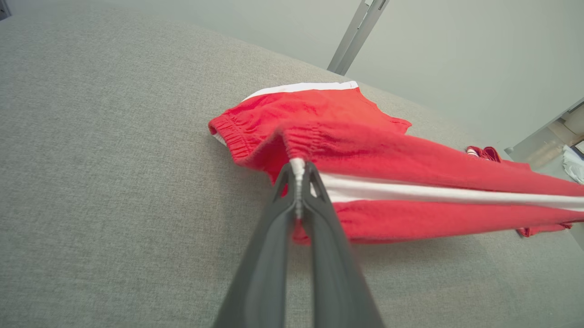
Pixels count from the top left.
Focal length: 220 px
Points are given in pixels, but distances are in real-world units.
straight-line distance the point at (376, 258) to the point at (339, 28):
26.9 in
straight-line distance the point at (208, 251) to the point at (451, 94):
41.1 in
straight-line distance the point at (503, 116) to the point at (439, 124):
31.1 in
